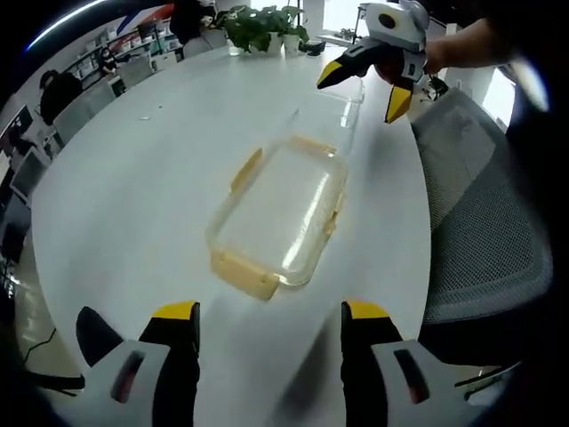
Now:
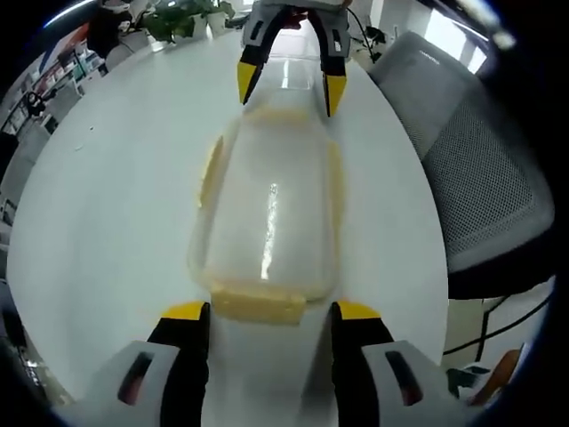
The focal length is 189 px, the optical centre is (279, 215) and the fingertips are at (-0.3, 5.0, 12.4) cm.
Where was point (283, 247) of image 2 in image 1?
[278, 239]
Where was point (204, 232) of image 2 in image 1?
[226, 211]
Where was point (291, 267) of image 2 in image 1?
[278, 254]
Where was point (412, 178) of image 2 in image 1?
[414, 221]
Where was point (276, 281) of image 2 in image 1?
[262, 260]
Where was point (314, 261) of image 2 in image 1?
[298, 256]
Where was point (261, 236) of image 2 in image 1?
[267, 226]
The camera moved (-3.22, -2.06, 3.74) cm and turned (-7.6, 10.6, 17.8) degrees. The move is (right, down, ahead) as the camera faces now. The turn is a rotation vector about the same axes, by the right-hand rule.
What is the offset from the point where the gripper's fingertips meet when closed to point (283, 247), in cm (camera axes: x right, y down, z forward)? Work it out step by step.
In image 1: (278, 239)
Lens distortion: small
With the camera's turn undone = (278, 239) rotated by (7.6, -10.6, -17.8) degrees = (247, 219)
Disparity in x = 247 - 283 = -36 px
Pixels from centre = 247 - 279 = -32 px
Depth = (focal length * move right - pixels from centre * move ahead) / disparity = (189 * (-3.22) - (-32) * 3.74) / (-36) = (-608.58 - (-119.68)) / (-36) = -488.9 / (-36) = 13.6 cm
Right of the camera = (x - centre x) * depth / focal length = (283 - 279) * 13.6 / 189 = 0.3 cm
Down from the camera = (y - centre y) * depth / focal length = (247 - 215) * 13.6 / 189 = 2.3 cm
From the fingertips = (right, down, depth) - fingertips = (0.3, 2.3, 13.6) - (-0.3, 5.0, 12.4) = (0.6, -2.7, 1.2) cm
If I closed now, would that point be between the fingertips? no
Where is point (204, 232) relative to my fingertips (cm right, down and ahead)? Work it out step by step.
In image 1: (226, 211)
Lens distortion: small
With the camera's turn undone = (226, 211) rotated by (7.6, -10.6, -17.8) degrees = (183, 208)
Disparity in y = 208 - 232 = -24 px
Pixels from centre = 208 - 215 = -7 px
Depth = (focal length * move down - pixels from centre * move ahead) / disparity = (189 * (-2.06) - (-7) * 3.74) / (-24) = (-389.34 - (-26.18)) / (-24) = -363.16 / (-24) = 15.1 cm
Right of the camera ~ -6.4 cm
Down from the camera ~ 1.5 cm
From the fingertips = (right, down, depth) - fingertips = (-6.4, 1.5, 15.1) - (-0.3, 5.0, 12.4) = (-6.1, -3.5, 2.7) cm
If I closed now, would that point be between the fingertips? no
